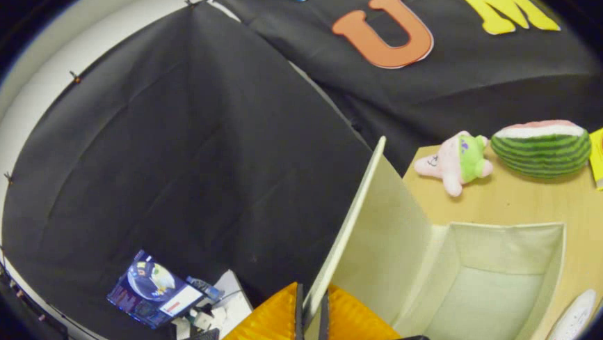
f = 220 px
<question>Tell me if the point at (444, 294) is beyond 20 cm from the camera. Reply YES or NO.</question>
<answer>YES.</answer>
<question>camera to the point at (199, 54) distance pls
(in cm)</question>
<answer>73.4 cm.</answer>
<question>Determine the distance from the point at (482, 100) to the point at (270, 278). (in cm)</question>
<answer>119.0 cm.</answer>
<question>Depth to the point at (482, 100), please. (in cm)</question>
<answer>50.2 cm.</answer>
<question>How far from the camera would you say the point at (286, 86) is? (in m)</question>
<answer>0.852 m.</answer>
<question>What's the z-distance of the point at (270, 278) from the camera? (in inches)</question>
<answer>36.3 in.</answer>
